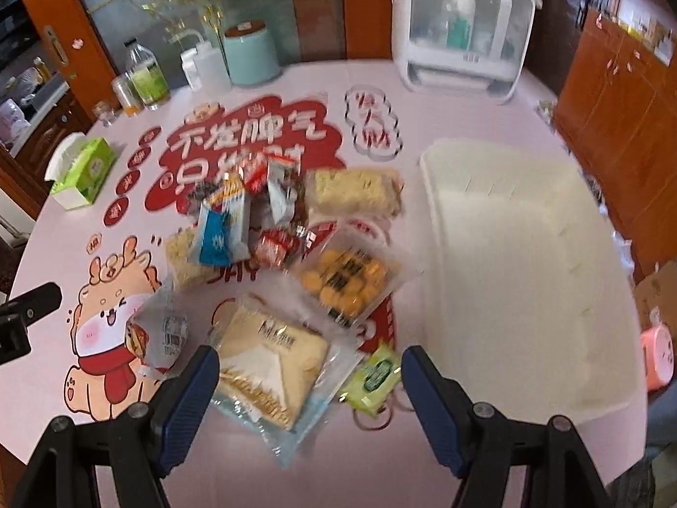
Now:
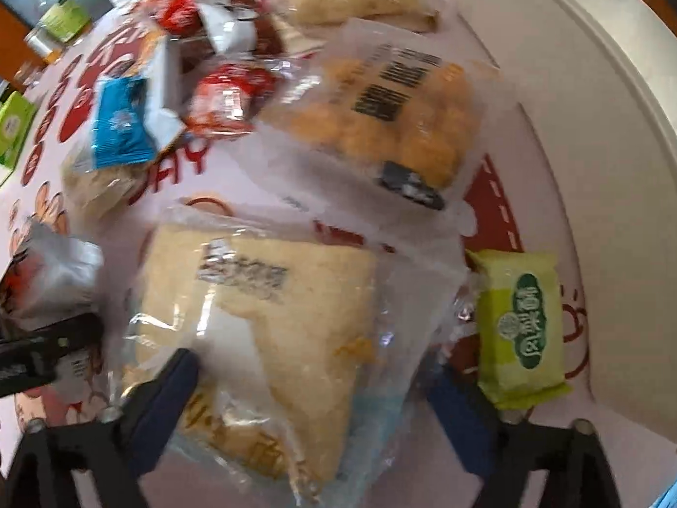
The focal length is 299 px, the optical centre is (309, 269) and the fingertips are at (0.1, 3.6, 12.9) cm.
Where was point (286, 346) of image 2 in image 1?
[288, 367]
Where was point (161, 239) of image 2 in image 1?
[237, 312]
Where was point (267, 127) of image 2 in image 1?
[291, 274]
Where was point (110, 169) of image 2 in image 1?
[206, 265]
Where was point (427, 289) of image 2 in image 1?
[345, 357]
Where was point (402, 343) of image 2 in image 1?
[332, 380]
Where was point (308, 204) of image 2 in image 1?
[302, 314]
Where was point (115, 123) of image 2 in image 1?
[214, 241]
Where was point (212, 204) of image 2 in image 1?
[258, 299]
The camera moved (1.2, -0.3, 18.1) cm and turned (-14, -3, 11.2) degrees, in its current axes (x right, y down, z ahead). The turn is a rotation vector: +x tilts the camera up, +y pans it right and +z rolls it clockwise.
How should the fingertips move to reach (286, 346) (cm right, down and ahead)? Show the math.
Same point in image 1: (288, 367)
Lens distortion: too large to triangulate
Depth by eye ~ 9.6 cm
Right of the camera = (x - centre x) * depth / focal length = (286 - 309) * 9.6 / 299 = -0.7 cm
Down from the camera = (y - centre y) * depth / focal length = (346 - 269) * 9.6 / 299 = 2.5 cm
Offset = (right, down, depth) - fingertips = (-0.7, 2.5, 9.6) - (0.1, 3.6, 12.9) = (-0.8, -1.1, -3.3) cm
Between the fingers? no
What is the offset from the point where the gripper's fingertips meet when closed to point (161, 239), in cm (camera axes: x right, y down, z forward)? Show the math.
Same point in image 1: (237, 312)
Lens distortion: too large to triangulate
Depth by eye ~ 12.4 cm
Right of the camera ~ -6.8 cm
Down from the camera ~ -1.4 cm
Offset = (right, down, depth) - fingertips = (-6.8, -1.4, 12.4) - (0.1, 3.6, 12.9) = (-6.9, -5.0, -0.5) cm
Between the fingers? no
